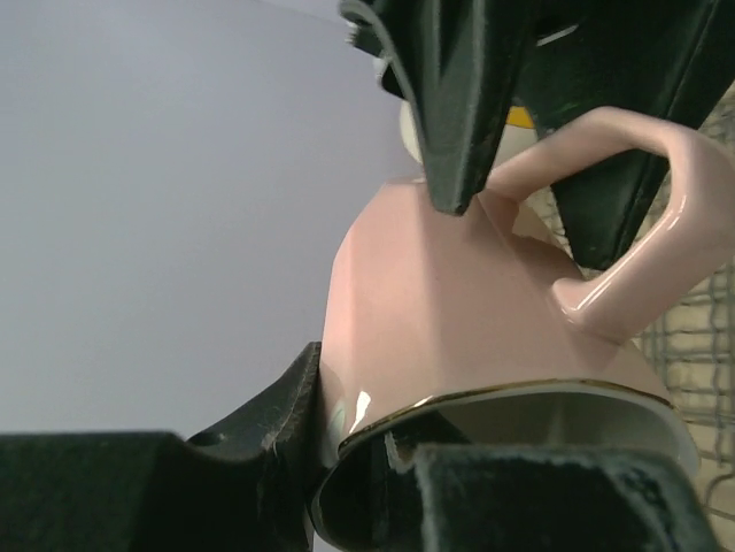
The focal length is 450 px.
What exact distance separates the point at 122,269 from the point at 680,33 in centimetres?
67.9

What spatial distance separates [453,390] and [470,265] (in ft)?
0.120

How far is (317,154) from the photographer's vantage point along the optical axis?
0.738 meters

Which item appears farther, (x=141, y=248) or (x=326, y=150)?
(x=326, y=150)

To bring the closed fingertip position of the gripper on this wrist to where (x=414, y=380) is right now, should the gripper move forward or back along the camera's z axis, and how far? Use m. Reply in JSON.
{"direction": "back", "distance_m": 0.060}

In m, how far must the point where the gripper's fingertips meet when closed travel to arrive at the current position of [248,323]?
0.543

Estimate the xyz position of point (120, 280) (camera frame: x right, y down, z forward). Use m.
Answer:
(-0.357, 0.000, 0.626)

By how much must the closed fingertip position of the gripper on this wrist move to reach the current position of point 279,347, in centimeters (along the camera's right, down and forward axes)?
(-13.1, 7.6, 51.6)

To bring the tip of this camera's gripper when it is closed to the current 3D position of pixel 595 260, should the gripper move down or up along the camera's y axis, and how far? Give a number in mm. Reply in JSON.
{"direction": "up", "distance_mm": 30}

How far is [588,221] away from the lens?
0.381 ft

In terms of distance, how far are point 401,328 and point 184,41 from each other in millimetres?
796

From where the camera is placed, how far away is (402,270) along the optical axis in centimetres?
11.5

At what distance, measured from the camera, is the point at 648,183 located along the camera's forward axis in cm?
10.6

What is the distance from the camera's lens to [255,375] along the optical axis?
0.649 metres

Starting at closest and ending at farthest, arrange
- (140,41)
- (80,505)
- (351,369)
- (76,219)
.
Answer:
(80,505), (351,369), (76,219), (140,41)

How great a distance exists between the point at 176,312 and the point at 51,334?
0.518 ft

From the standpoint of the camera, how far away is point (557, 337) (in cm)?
9.2

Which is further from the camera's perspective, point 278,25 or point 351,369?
point 278,25

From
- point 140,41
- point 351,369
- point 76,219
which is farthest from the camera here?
point 140,41

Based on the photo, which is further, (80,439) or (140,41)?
(140,41)

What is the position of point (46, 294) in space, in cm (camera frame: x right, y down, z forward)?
(-44.2, 2.0, 59.7)

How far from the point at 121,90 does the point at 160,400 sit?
0.471m

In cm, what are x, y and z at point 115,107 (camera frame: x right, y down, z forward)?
(-39.1, -26.1, 67.1)

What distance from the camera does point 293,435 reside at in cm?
7.7

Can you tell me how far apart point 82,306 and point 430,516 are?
704mm

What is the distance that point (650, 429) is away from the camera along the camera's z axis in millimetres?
100

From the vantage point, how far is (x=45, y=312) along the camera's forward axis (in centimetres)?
59.3
